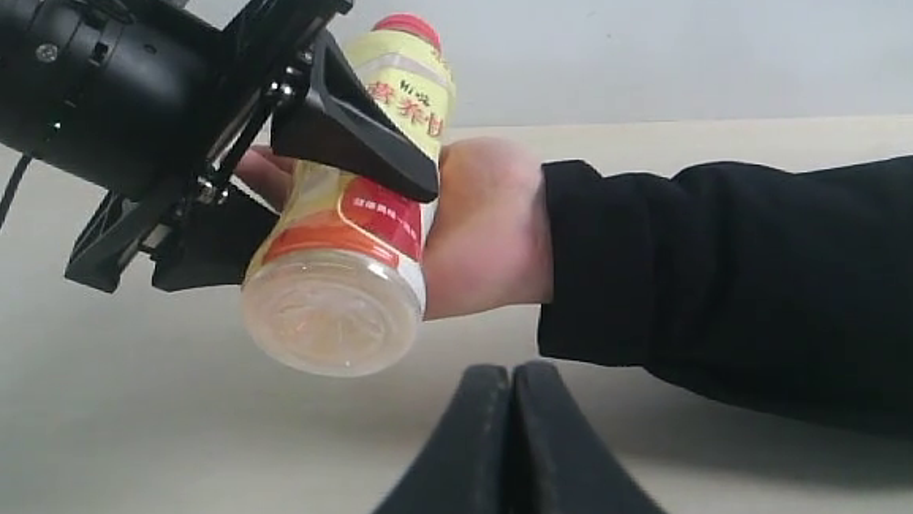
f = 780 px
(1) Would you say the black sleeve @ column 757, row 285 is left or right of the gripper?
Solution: Right
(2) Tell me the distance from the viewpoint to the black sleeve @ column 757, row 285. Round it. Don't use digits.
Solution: Thirty-two centimetres
